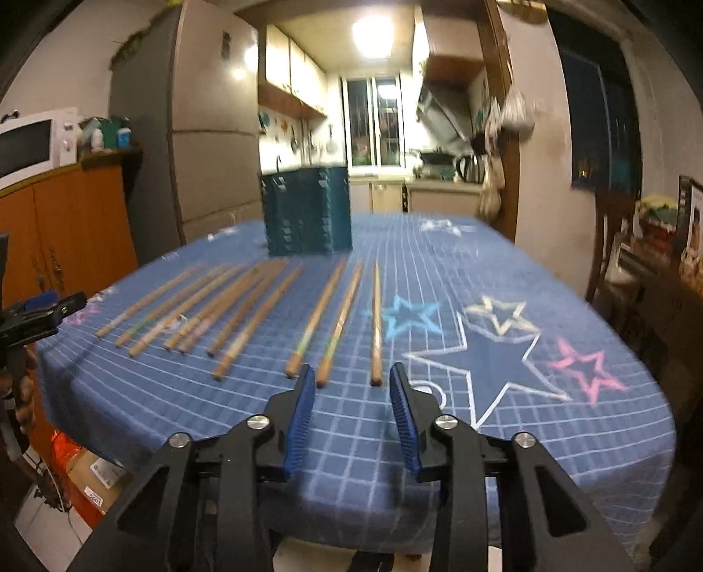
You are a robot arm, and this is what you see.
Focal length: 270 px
Prompt: Which has the larger distance to the camera, the spot at pixel (318, 287) or the spot at pixel (234, 368)?
Response: The spot at pixel (318, 287)

Prompt: Find the distance between the spot at pixel (191, 245) and the camera.
Response: 609 mm

Prompt: Determine whether the spot at pixel (335, 456) is located at a distance greater than 200 mm from the camera.
Response: No

